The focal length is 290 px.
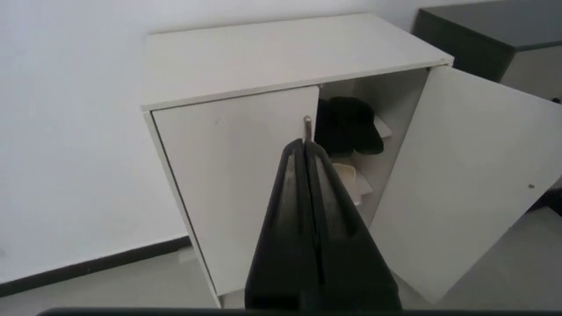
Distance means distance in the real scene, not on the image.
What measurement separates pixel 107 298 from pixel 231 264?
0.51 m

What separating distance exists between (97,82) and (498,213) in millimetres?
801

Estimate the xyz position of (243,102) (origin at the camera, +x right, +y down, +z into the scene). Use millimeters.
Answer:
(-51, -81, 394)

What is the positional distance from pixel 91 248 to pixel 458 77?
1.04m

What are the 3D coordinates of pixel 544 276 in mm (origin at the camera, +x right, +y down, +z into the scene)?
(913, 395, 998)

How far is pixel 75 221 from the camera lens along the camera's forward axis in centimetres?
78.6

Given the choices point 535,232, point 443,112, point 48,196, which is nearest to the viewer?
point 443,112

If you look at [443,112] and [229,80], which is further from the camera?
[443,112]

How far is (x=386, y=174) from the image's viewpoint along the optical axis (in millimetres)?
717

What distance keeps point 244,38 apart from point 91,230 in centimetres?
70.4

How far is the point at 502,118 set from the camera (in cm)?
44.4

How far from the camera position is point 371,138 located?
0.62 meters

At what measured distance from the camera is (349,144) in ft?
1.99

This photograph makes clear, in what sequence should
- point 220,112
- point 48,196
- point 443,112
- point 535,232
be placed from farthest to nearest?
point 535,232 → point 48,196 → point 443,112 → point 220,112

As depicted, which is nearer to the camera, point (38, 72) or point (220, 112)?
point (220, 112)

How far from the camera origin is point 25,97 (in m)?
0.55

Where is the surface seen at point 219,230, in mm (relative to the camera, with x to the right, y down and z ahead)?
(-119, 134, 565)

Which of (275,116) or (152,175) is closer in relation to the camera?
(275,116)

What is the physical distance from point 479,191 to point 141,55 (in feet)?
2.26

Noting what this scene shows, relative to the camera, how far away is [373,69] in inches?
17.03

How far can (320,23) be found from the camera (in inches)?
23.63

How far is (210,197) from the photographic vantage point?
1.616 ft

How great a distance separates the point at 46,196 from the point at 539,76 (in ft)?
3.75
